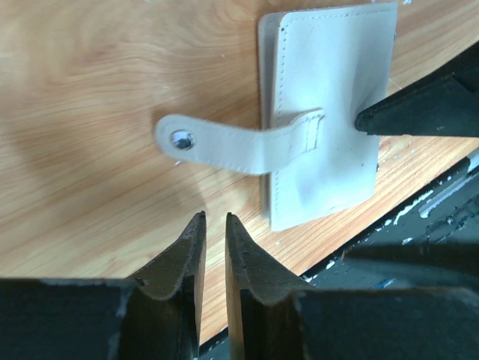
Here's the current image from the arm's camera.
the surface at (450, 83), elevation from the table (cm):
5
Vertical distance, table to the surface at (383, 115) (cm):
3
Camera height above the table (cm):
13
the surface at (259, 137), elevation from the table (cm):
3
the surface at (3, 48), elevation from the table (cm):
0
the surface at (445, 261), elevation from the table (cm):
9
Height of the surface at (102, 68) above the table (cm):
0
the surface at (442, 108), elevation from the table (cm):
5
